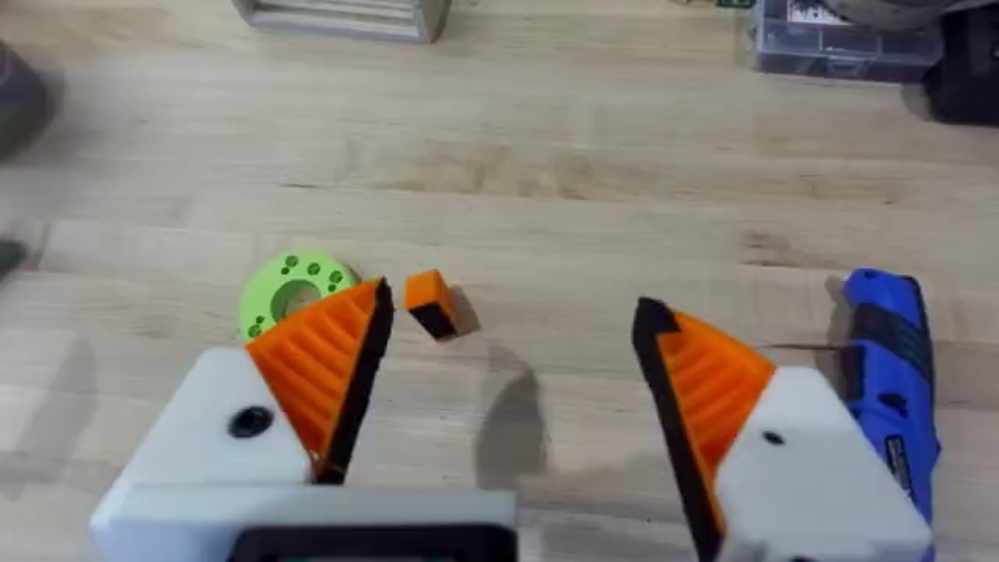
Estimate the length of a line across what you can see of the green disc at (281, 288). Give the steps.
Actual size: about 7.7 cm
Endpoints: (241, 310), (335, 260)
Size in pixels = sqrt((335 - 241)^2 + (310 - 260)^2) = 106 px
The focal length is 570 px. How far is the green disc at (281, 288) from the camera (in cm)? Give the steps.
Distance from the camera = focal length * actual size / size in pixels = 570 * 7.7 / 106 = 41.4 cm
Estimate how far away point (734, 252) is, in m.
0.42
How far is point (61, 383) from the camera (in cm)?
43.3
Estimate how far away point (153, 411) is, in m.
0.42
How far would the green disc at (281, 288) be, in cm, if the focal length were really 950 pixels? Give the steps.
Distance from the camera = focal length * actual size / size in pixels = 950 * 7.7 / 106 = 69.0 cm
